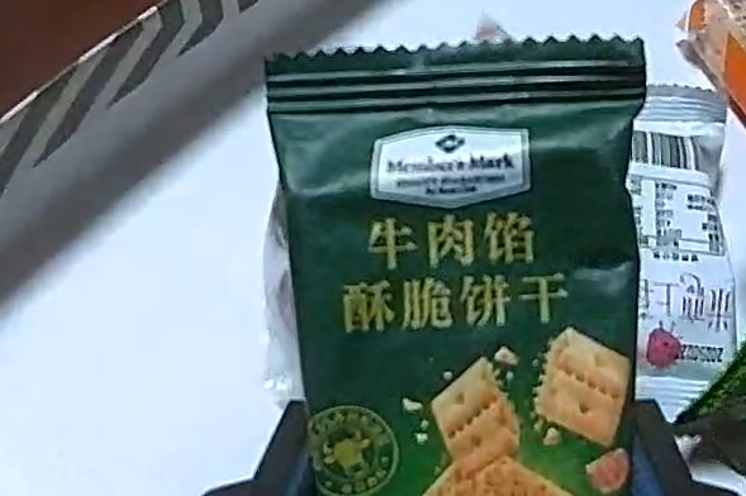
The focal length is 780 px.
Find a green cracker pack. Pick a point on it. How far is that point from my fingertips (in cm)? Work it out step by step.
Where the fingertips would meet: at (466, 423), depth: about 13.1 cm
Green cracker pack: at (465, 337), depth: about 10.2 cm
Ahead = object depth - fingertip depth = 10.2 - 13.1 = -2.9 cm
Right of the fingertips: about 0.0 cm
Down from the fingertips: about -1.9 cm
Straight-line distance = sqrt(ahead^2 + right^2 + down^2) = sqrt((-2.9)^2 + 0.0^2 + (-1.9)^2) = 3.5 cm
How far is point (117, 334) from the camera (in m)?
0.160
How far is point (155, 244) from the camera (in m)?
0.171
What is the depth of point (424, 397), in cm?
10.2
